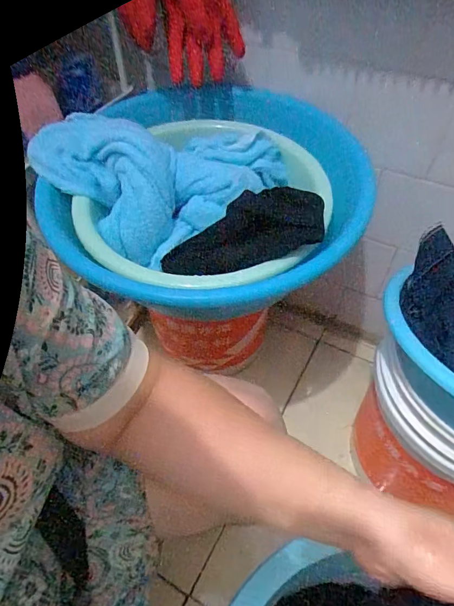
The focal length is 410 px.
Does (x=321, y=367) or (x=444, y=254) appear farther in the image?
(x=321, y=367)

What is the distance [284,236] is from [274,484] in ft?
1.004

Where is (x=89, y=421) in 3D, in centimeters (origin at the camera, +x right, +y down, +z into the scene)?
(-10.7, 9.1, 31.6)

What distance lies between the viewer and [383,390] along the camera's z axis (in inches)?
24.41

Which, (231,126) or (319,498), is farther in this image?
(231,126)

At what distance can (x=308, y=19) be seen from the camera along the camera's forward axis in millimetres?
477

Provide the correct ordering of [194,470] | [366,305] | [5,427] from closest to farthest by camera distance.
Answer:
[5,427]
[194,470]
[366,305]

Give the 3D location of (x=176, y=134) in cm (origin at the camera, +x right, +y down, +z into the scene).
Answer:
(-7.9, -26.7, 64.8)

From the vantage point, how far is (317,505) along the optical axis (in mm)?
290

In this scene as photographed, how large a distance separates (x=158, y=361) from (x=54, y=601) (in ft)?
0.778

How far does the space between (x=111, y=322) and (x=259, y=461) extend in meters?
0.157

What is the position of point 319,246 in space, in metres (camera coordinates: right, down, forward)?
(0.110, -0.066, 0.485)

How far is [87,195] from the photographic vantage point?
22.49 inches

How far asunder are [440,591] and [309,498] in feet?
0.299

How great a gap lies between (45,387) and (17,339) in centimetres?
4.7

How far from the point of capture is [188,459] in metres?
0.326

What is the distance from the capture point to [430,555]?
0.837 ft

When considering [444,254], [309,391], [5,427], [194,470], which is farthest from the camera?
[309,391]

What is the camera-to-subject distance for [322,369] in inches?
39.54

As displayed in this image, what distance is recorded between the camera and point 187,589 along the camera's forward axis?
27.58 inches

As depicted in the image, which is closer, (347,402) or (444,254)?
(444,254)

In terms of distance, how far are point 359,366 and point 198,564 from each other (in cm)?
53.7

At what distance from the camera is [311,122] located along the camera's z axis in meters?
0.625
